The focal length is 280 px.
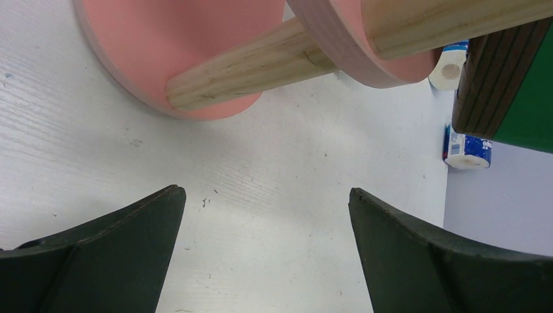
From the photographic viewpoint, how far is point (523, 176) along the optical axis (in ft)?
2.382

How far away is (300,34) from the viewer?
117mm

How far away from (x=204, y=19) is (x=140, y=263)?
210 mm

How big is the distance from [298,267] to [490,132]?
0.273 m

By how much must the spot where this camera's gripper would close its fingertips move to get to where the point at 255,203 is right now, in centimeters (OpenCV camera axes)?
(-1.7, 3.2, 16.5)

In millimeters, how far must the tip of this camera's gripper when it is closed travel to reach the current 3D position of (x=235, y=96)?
63

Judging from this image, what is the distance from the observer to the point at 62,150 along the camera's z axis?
0.194m

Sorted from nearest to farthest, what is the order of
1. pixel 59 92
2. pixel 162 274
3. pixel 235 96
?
pixel 162 274, pixel 235 96, pixel 59 92

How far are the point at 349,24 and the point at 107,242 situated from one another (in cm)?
10.2

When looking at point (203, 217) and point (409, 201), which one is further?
point (409, 201)

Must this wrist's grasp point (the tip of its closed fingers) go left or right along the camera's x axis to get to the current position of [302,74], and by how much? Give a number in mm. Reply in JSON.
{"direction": "right", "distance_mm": 18}

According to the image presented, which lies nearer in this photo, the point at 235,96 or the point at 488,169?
the point at 235,96

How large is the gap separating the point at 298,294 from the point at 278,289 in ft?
0.138

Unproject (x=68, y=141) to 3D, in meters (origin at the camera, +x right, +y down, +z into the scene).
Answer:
(-0.145, -0.013, 0.196)

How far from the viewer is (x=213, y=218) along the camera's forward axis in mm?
277

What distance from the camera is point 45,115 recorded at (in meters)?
0.187

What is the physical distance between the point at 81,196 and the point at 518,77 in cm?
27.6

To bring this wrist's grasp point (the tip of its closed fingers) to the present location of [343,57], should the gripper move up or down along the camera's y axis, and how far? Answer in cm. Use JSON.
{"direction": "up", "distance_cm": 5.5}

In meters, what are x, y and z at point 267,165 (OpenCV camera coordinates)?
(-0.009, 0.007, 0.327)

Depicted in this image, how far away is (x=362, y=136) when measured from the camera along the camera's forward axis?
0.478 m

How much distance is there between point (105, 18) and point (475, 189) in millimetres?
920

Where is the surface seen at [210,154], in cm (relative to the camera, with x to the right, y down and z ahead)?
(-6.3, -0.5, 27.5)

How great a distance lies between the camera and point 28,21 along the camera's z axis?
0.182m

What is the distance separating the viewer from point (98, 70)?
209mm

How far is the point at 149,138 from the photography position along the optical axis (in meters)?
0.235

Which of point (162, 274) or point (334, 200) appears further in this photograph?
point (334, 200)

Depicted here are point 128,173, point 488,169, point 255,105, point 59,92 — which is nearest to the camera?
point 59,92
